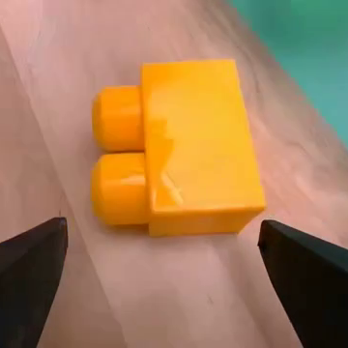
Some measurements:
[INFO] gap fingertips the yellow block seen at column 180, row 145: 1.2 in.
